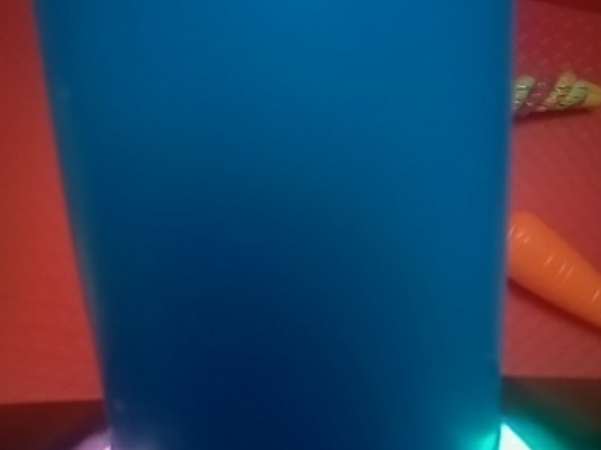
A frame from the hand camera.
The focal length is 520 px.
### depth from camera for the blue bottle located at (x=282, y=215)
about 0.047 meters

### Please tell me the depth of the point at (x=53, y=243) as seen from the camera.
about 0.227 meters

### What is the true 3D distance from the point at (x=589, y=131) to the blue bottle located at (x=282, y=215)?
about 0.252 meters

### Depth to the point at (x=539, y=148), please.
about 0.246 meters

### Can you estimate how far the point at (x=539, y=148) is from the point at (x=53, y=243)?
about 0.231 meters

### What's the straight distance from the point at (x=522, y=182) over to the point at (x=555, y=106)?
about 0.039 meters

### If I'm looking through this camera, how far away is the point at (x=522, y=182)?
about 0.244 meters

